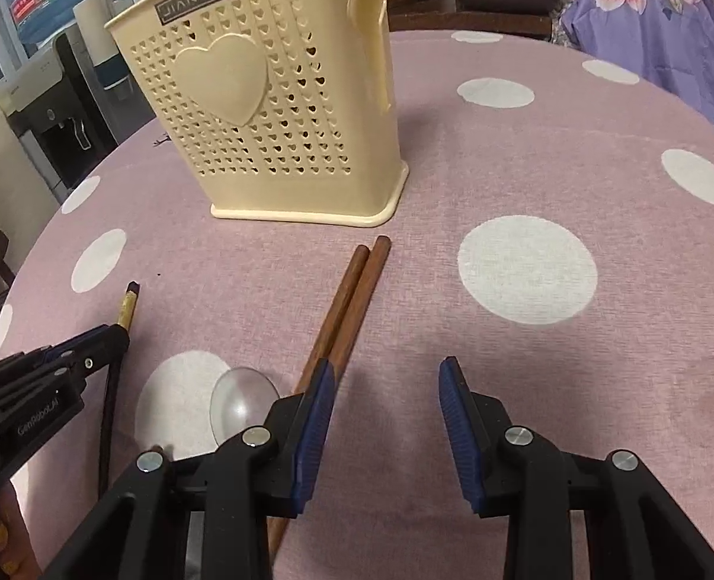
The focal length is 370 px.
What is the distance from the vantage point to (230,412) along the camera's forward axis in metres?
0.142

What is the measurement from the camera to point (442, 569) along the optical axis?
0.098 metres

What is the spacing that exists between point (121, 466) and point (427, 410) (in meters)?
0.158

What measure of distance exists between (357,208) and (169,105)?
125mm

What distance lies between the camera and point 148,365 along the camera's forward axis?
0.178 meters

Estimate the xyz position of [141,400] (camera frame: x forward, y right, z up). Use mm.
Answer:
(166, -117, -60)

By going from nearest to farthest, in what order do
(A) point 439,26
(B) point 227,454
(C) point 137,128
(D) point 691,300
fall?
(B) point 227,454 → (D) point 691,300 → (A) point 439,26 → (C) point 137,128

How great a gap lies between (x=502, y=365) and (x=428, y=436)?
0.042 metres

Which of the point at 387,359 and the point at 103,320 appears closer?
the point at 387,359

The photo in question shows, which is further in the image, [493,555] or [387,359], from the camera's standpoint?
[387,359]

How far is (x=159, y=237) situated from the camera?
0.813ft

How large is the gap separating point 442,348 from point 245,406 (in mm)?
87

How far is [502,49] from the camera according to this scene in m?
0.346

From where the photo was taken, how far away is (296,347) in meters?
0.167

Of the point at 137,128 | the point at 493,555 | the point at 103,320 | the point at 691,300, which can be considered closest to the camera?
the point at 493,555

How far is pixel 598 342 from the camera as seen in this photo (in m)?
0.133

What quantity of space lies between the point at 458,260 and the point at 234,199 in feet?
0.480

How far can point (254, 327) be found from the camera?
0.587 feet

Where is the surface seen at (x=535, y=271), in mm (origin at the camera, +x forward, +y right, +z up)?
(162, 86, 8)

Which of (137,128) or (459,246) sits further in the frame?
(137,128)

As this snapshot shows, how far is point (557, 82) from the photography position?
27.6 cm

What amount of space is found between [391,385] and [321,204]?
0.362 ft

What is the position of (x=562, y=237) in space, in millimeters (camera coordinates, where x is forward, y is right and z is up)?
(170, 108, 27)
